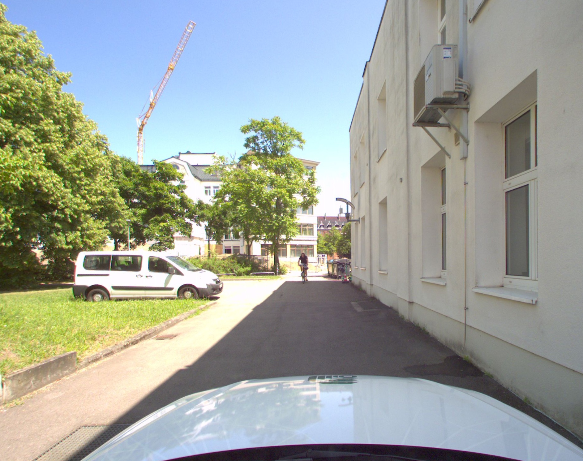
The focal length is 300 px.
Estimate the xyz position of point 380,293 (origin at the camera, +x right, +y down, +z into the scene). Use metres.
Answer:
(3.00, 2.06, 9.47)

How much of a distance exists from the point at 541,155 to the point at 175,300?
10.3m

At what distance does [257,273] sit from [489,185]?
2088 cm

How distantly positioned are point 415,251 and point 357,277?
28.2 feet

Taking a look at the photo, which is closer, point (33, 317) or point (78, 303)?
point (33, 317)

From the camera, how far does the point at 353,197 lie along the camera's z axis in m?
16.0

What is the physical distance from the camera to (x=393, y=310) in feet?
25.2

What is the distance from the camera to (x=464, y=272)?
4048mm

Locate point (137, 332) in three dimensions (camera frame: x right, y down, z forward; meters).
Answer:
(-3.10, 2.09, 6.42)

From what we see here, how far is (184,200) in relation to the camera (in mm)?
28301

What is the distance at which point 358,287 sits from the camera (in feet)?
45.1

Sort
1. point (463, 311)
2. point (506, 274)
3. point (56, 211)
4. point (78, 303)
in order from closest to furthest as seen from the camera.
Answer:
point (506, 274)
point (463, 311)
point (78, 303)
point (56, 211)

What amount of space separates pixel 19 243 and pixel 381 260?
1670cm

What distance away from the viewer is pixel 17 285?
17180 mm

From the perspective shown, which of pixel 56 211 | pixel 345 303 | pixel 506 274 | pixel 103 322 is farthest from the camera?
pixel 56 211

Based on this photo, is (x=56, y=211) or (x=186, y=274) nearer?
(x=186, y=274)

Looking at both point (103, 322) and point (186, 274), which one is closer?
point (103, 322)

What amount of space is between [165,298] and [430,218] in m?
9.36

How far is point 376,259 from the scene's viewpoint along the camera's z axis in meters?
10.0

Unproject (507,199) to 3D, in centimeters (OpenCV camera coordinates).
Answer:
(307, -44, 394)

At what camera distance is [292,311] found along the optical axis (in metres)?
8.51

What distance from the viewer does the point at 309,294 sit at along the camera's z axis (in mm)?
12636

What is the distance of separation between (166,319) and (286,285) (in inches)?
384
